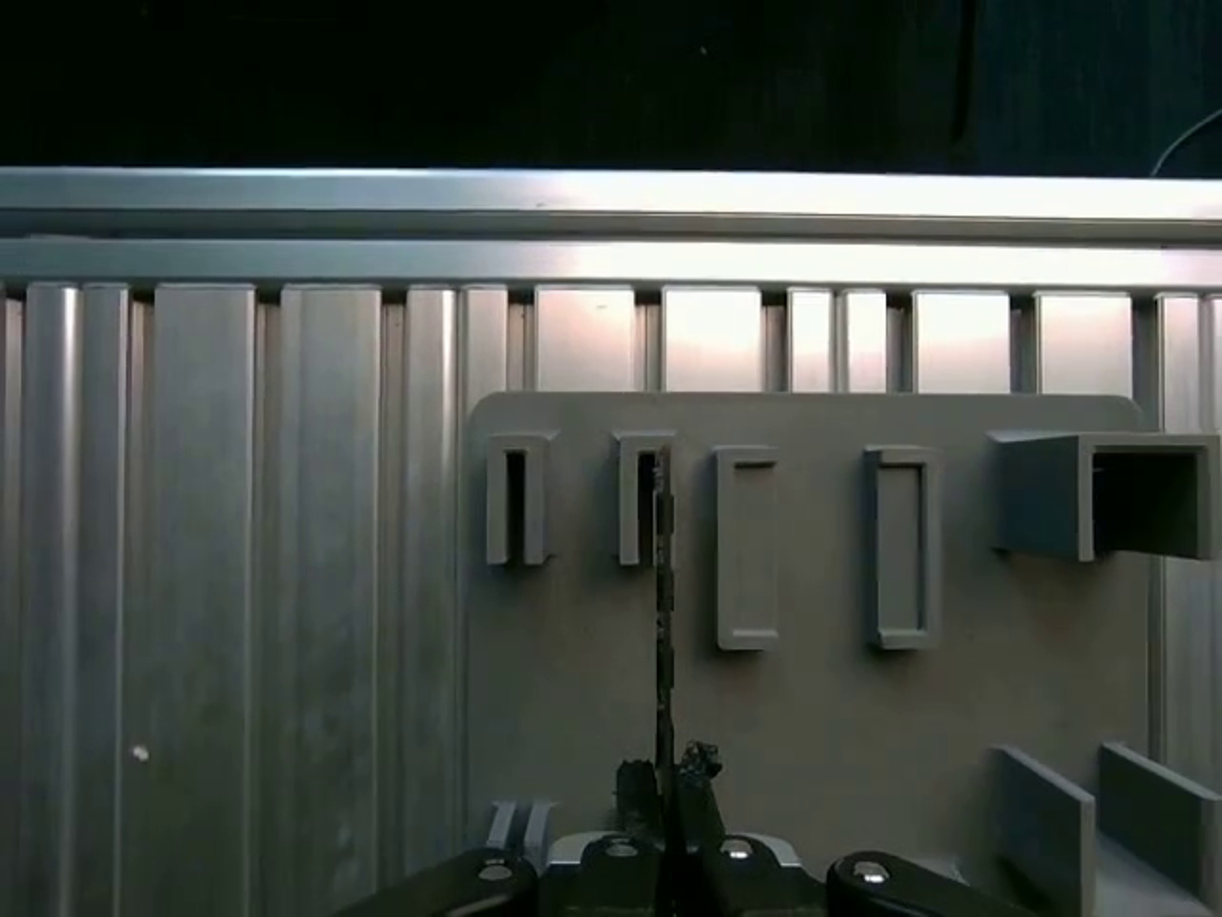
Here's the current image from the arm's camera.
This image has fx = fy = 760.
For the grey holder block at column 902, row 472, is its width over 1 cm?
Yes.

